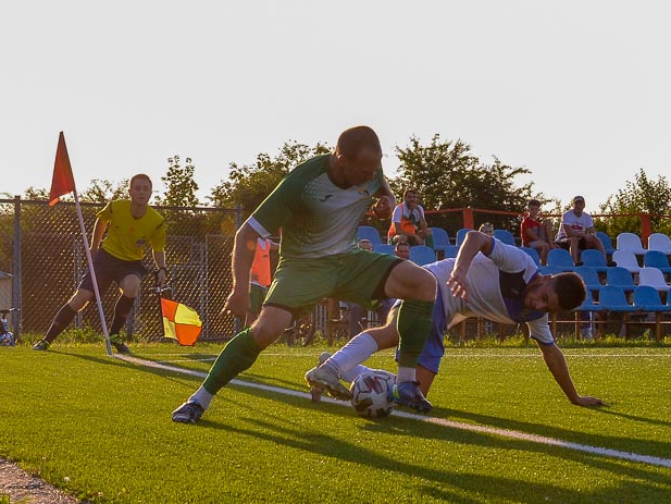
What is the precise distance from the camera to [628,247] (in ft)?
69.4

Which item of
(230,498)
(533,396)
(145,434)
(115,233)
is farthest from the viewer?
(115,233)

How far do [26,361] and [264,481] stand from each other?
6.53m

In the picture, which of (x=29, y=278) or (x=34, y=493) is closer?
(x=34, y=493)

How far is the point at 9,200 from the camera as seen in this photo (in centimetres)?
1568

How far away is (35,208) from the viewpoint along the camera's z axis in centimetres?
1961

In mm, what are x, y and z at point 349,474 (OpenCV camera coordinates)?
(55, 865, 4243)

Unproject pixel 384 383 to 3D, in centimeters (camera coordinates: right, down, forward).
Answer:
(27, 72, 598)

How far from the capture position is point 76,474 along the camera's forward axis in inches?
164

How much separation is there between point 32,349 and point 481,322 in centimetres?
723

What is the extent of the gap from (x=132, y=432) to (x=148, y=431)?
0.09 m

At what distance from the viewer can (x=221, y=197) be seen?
155 feet

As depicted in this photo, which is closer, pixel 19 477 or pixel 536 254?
pixel 19 477

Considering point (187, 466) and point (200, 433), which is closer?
point (187, 466)

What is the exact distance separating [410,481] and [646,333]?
14760 millimetres

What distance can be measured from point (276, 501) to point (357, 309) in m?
11.2

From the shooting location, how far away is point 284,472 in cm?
428

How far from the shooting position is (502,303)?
21.6ft

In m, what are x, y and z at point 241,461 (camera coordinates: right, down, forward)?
(-0.39, 0.87, 4.55)

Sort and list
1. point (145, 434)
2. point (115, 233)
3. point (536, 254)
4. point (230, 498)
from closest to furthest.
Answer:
1. point (230, 498)
2. point (145, 434)
3. point (115, 233)
4. point (536, 254)

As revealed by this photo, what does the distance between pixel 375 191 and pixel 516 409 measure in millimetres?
1738

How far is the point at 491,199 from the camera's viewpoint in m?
42.2

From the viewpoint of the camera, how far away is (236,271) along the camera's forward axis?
5402 millimetres
